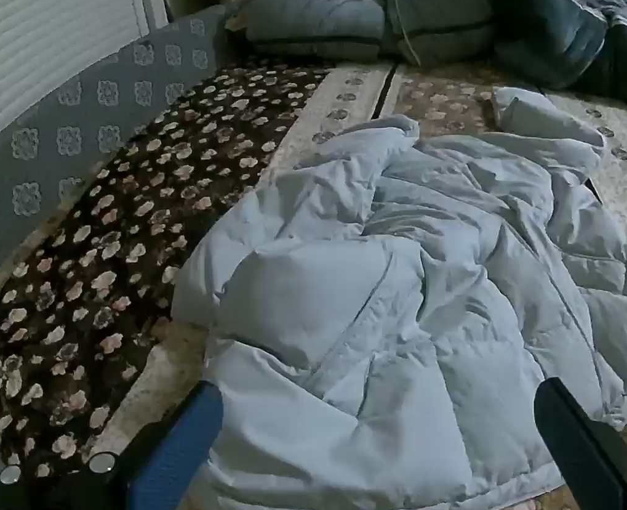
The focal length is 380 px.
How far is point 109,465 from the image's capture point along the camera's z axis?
0.067 metres

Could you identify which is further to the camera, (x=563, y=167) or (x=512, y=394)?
(x=563, y=167)

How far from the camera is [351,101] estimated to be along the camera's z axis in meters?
0.845

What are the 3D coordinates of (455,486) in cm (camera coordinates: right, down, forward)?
(8.6, 15.0, 19.8)

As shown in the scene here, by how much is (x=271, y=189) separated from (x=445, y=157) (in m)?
0.264

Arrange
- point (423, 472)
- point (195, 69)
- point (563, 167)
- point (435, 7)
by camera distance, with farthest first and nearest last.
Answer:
point (195, 69)
point (435, 7)
point (563, 167)
point (423, 472)

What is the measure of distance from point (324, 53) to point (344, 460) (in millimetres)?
1193

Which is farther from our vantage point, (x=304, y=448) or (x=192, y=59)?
(x=192, y=59)

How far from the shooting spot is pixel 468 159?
0.516 meters

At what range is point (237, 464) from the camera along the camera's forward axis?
0.685 feet

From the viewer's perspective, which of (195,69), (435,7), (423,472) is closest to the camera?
(423,472)

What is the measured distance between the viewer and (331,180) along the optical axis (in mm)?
468

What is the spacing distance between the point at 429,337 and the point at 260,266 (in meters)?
0.143

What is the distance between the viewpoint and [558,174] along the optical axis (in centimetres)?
43.8

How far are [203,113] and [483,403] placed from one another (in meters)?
0.957

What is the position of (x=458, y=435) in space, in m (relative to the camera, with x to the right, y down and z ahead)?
(0.096, 0.124, 0.224)

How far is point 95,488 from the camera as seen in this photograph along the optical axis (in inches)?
2.35

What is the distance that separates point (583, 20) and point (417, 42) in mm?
515

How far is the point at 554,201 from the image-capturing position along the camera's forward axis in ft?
1.367

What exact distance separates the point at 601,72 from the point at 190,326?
1171 millimetres

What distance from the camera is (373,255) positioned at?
0.289 m

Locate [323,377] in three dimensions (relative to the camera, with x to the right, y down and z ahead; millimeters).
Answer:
(6, 83, 250)

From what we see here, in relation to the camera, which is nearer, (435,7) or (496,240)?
(496,240)
